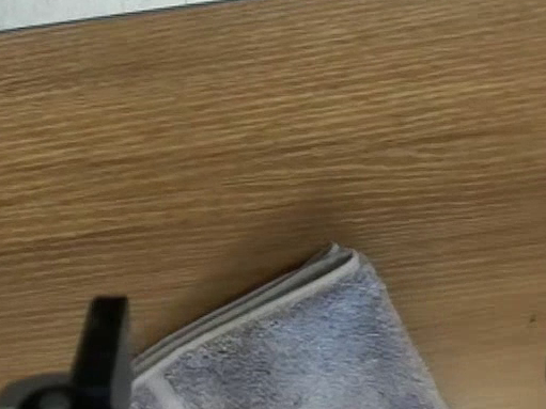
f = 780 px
**Compute the norm of the vector from the surface at [517, 319] to the surface at [494, 12]. (Unit: mm) Tell me briefly.**
I'd say 172 millimetres.

**Let me know the depth of the surface at [381, 267]. (Unit: mm) Tell me briefly.**
Estimated at 436 millimetres.

**Along the viewing direction, how far away is the surface at [526, 321]? (Unit: mm) Tell me briefly.**
Approximately 456 millimetres.

**Give me the range from the camera to the surface at [173, 310]. (Unit: mm) Tell me briefly.**
I'd estimate 426 millimetres.

**Camera-to-surface at [334, 318] range? (Unit: mm) Tell me briefly.**
It's roughly 412 millimetres from the lens.

**is the surface at [494, 12] further away than 300 millimetres from cam
Answer yes or no.**
yes

**what depth is the surface at [517, 319] at
(Unit: mm) Tell me briefly.**
I'd estimate 455 millimetres.

**What's the range from the camera to the surface at [75, 74]? (Unit: mm) Tell me briefly.**
Roughly 384 millimetres.

